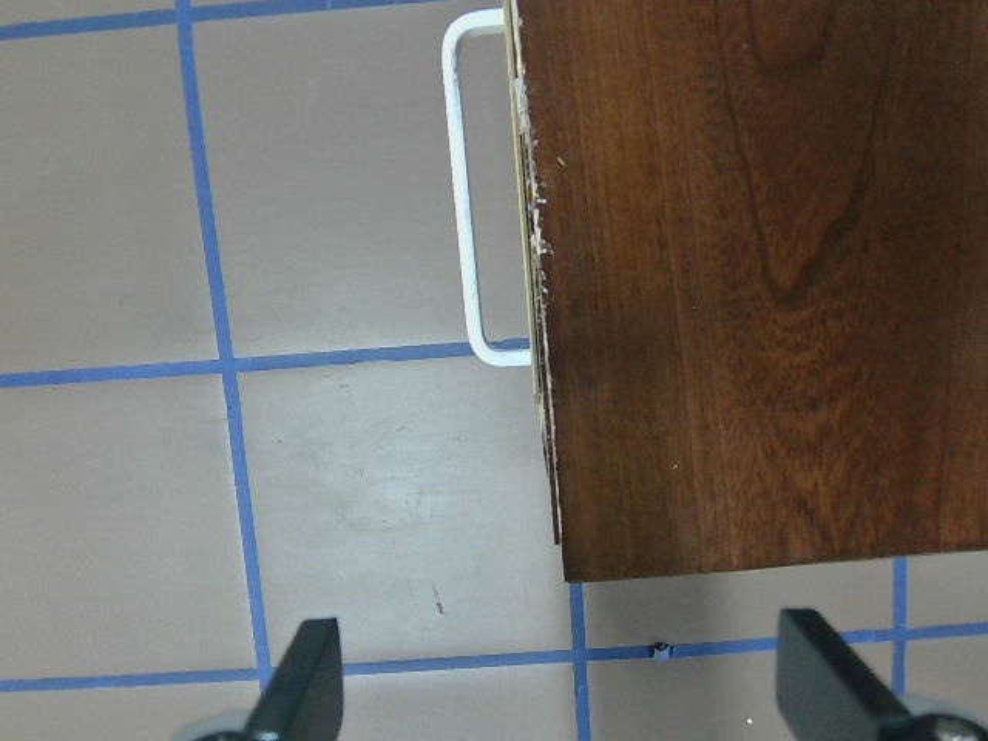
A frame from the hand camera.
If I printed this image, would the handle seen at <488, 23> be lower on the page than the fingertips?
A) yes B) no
B)
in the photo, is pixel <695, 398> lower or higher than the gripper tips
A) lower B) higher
B)
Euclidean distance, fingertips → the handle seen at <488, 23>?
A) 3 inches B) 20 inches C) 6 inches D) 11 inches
D)
